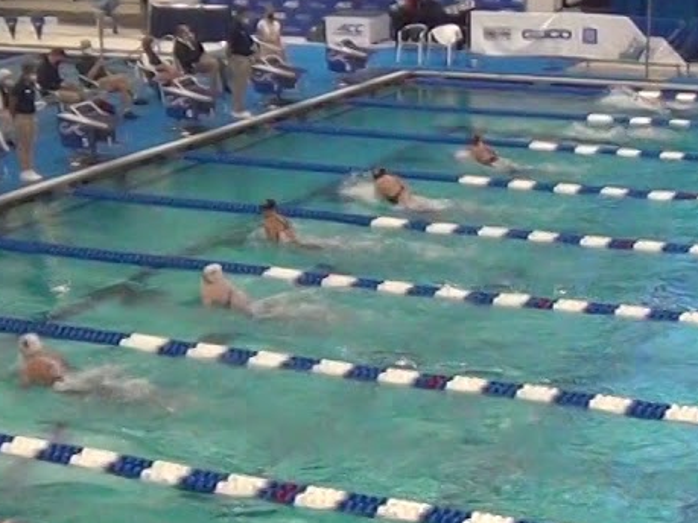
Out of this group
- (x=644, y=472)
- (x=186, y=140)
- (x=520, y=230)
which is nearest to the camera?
(x=644, y=472)

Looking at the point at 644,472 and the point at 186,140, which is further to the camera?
the point at 186,140

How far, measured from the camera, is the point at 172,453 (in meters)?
8.45

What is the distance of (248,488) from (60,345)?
3159 millimetres

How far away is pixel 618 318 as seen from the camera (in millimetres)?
10574

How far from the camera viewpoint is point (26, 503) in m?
7.93

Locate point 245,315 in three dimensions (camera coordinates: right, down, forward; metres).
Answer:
(-0.66, 0.35, 10.84)

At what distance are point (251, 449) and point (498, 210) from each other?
5766 mm

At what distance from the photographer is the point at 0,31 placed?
87.2 feet

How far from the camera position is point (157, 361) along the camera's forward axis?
996 centimetres

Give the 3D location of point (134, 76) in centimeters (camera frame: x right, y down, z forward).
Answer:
(-270, -233, 2137)

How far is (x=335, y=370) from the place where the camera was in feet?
31.1

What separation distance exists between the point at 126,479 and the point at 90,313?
9.88 ft

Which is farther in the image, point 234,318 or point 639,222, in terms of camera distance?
point 639,222

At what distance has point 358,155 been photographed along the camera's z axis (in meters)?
16.4

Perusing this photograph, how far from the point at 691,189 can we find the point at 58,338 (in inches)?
257

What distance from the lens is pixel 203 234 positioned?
13201 mm

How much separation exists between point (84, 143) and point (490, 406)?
7.74 meters

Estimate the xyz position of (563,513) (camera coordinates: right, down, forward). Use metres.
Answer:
(0.97, 1.14, 7.57)

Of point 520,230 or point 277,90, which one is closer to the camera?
point 520,230

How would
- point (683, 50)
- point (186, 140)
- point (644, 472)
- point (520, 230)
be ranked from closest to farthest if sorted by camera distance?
point (644, 472) < point (520, 230) < point (186, 140) < point (683, 50)

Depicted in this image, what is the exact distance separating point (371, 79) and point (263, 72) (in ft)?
6.71

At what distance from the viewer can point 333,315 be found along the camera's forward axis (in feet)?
35.6
